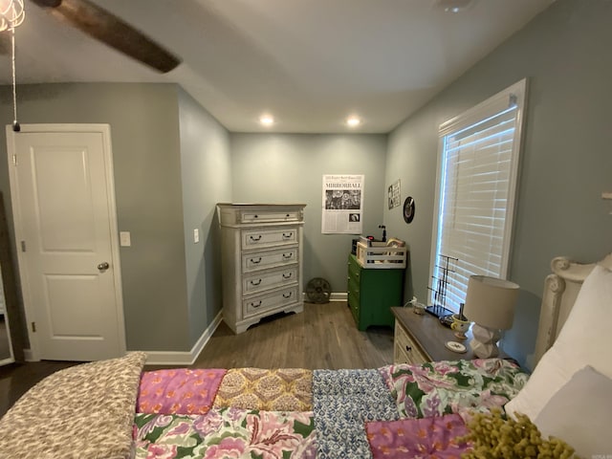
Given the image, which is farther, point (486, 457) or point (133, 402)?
point (133, 402)

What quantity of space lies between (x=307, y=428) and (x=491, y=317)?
101 centimetres

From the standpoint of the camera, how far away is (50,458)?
2.28ft

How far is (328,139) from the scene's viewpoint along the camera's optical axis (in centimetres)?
347

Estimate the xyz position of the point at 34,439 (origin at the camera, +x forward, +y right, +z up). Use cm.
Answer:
(77, -85, -66)

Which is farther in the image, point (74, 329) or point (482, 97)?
point (74, 329)

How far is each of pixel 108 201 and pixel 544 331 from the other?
9.76 feet

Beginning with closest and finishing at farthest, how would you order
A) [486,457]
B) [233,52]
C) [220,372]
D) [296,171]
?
[486,457] < [220,372] < [233,52] < [296,171]

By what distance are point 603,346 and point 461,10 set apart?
57.6 inches

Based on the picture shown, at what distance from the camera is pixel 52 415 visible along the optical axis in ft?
2.83

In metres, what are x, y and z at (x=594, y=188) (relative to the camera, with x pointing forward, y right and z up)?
(0.97, 1.15, 0.16)

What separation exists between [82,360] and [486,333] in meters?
3.21

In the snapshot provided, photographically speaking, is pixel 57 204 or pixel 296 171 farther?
pixel 296 171

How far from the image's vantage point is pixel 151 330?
221 centimetres

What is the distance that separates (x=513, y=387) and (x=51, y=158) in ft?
11.0

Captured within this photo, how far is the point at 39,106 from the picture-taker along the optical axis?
199cm

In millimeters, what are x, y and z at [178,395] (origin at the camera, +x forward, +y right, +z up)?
(1023, -535, -696)

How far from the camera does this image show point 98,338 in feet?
7.25

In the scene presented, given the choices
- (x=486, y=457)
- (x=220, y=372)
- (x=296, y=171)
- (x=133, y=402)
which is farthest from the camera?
(x=296, y=171)

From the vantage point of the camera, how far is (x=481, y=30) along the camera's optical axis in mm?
1322

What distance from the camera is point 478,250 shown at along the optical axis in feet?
5.51

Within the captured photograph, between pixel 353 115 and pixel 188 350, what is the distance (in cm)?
291

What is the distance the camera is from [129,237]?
2.11 metres
